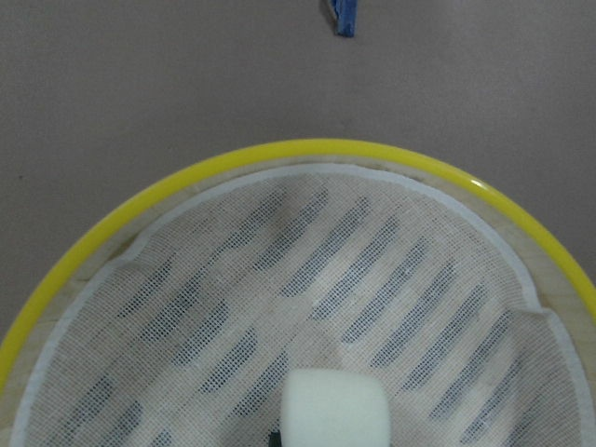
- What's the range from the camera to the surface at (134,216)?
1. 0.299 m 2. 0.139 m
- 2
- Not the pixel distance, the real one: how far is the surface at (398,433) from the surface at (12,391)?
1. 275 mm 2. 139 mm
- 2
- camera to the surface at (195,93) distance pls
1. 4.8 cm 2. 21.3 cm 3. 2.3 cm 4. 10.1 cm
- 2
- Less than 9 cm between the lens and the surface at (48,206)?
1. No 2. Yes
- 1
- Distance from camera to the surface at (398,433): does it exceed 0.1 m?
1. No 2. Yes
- 2
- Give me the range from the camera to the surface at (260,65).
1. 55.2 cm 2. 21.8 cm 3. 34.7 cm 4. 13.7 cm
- 2
